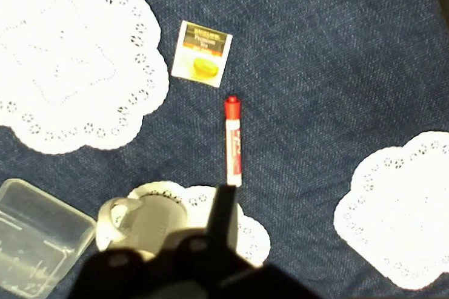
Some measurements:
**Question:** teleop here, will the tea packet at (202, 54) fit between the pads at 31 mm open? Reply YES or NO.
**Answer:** NO

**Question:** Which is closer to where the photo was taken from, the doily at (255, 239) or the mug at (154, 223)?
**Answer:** Closer: the mug

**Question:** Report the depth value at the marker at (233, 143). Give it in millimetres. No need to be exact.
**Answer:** About 551 mm.

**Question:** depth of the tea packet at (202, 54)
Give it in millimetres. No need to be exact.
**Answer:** The camera is 510 mm from the tea packet at (202, 54).

